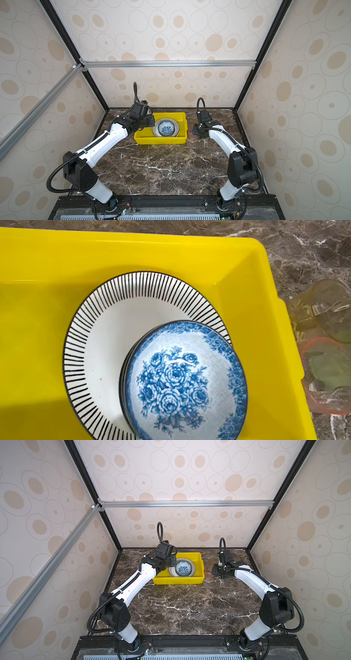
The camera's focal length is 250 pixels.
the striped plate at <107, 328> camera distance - 29.6 centimetres
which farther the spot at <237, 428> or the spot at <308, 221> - the spot at <308, 221>
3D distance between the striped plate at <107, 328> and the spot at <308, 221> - 46.6 centimetres
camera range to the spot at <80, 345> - 27.1 centimetres
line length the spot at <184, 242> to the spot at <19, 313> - 22.0 centimetres
